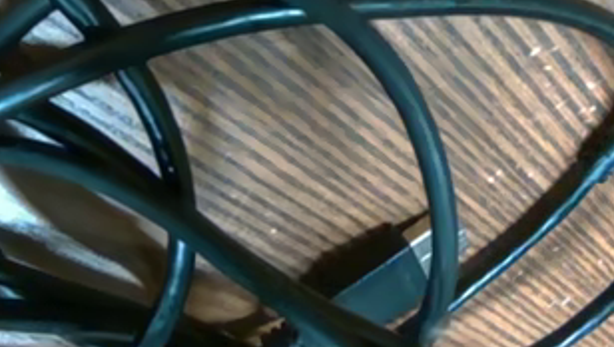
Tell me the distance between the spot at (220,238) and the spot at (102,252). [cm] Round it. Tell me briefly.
About 3 cm, straight-line.
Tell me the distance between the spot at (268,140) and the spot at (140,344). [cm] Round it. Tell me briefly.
About 4 cm, straight-line.
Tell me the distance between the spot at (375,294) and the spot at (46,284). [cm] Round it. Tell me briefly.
About 7 cm, straight-line.
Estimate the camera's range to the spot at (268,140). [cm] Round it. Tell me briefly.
About 12 cm.
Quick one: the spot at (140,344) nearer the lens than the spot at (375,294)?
Yes.
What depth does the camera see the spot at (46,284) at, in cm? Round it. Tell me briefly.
That's 11 cm.
